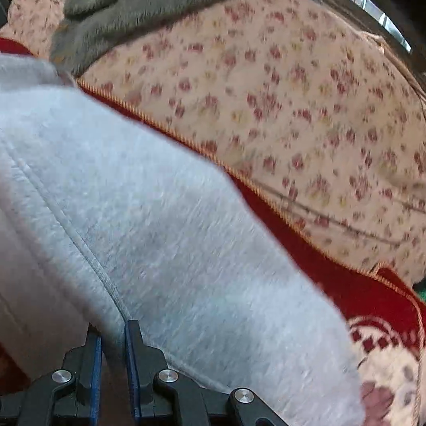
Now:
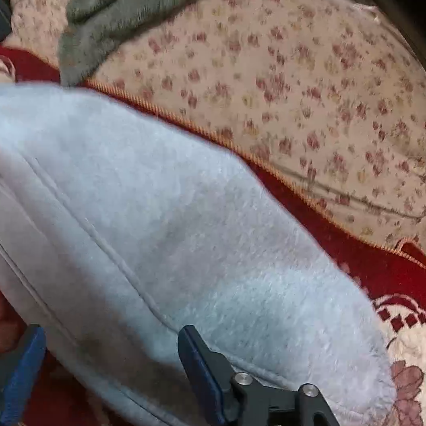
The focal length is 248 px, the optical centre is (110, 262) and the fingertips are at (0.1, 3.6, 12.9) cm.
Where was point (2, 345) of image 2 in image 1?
out of view
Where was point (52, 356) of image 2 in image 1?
[21, 371]
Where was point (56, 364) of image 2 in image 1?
[25, 378]
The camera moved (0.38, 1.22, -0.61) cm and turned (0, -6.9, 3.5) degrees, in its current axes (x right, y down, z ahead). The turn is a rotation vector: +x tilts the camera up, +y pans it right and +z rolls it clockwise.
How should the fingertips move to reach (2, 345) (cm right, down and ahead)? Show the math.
Match in image 1: out of view, so can't triangulate
Depth ≈ 18.4 cm
Right of the camera ≈ -9.0 cm
Down from the camera ≈ 6.9 cm
Offset = (right, down, depth) - fingertips = (-9.0, 6.9, 18.4) - (0.1, 3.6, 12.9) = (-9.1, 3.3, 5.5) cm
Between the fingers? no
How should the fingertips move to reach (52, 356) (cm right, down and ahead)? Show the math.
Match in image 1: (21, 371)
Lens distortion: too large to triangulate
Depth ≈ 17.3 cm
Right of the camera ≈ -4.3 cm
Down from the camera ≈ 7.1 cm
Offset = (right, down, depth) - fingertips = (-4.3, 7.1, 17.3) - (0.1, 3.6, 12.9) = (-4.4, 3.5, 4.4) cm
Between the fingers? no
